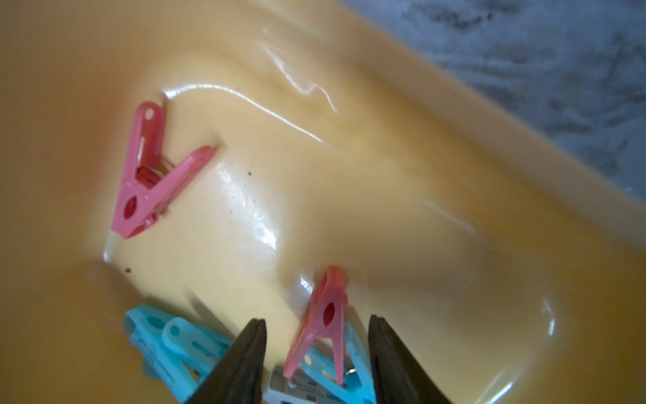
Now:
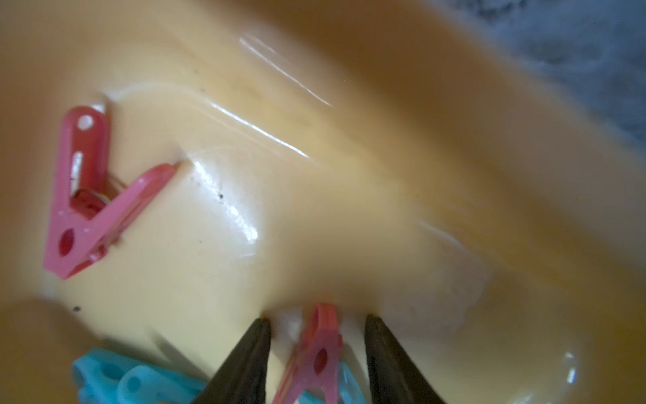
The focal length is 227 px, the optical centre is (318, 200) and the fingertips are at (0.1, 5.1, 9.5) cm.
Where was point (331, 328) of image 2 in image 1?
[338, 287]
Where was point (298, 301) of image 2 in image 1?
[312, 262]
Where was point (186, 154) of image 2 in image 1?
[223, 139]
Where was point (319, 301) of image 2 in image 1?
[330, 263]
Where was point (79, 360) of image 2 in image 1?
[130, 311]
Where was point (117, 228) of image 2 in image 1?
[167, 198]
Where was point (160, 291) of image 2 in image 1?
[196, 255]
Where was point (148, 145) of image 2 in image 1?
[193, 133]
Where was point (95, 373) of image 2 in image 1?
[143, 321]
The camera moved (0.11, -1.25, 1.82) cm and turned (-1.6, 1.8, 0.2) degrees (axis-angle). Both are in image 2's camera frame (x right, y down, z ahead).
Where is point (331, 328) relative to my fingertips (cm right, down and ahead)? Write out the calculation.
In image 1: (338, 287)
Lens distortion: small
With the camera's turn undone = (338, 287) rotated by (1.6, -1.8, -0.2) degrees = (331, 280)
Disparity in y = 280 - 328 = -48 px
Pixels from centre = 280 - 200 = 80 px
Depth = (focal length * move down - pixels from centre * move ahead) / disparity = (227 * (-1.25) - 80 * 1.82) / (-48) = (-283.75 - 145.6) / (-48) = -429.35 / (-48) = 8.9 cm
Right of the camera ≈ 0.5 cm
Down from the camera ≈ 4.7 cm
From the fingertips = (right, down, depth) - fingertips = (0.5, 4.7, 8.9) - (0.1, 5.1, 9.5) = (0.4, -0.4, -0.6) cm
Would the fingertips close on that exact spot? yes
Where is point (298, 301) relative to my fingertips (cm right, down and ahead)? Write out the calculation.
In image 1: (312, 262)
Lens distortion: small
With the camera's turn undone = (312, 262) rotated by (1.6, -1.8, -0.2) degrees = (305, 255)
Disparity in y = 255 - 301 = -46 px
Pixels from centre = 255 - 200 = 55 px
Depth = (focal length * move down - pixels from centre * move ahead) / disparity = (227 * (-1.25) - 55 * 1.82) / (-46) = (-283.75 - 100.1) / (-46) = -383.85 / (-46) = 8.3 cm
Right of the camera ≈ -0.7 cm
Down from the camera ≈ 3.4 cm
From the fingertips = (right, down, depth) - fingertips = (-0.7, 3.4, 8.3) - (0.1, 5.1, 9.5) = (-0.8, -1.7, -1.2) cm
Would the fingertips close on that exact spot? no
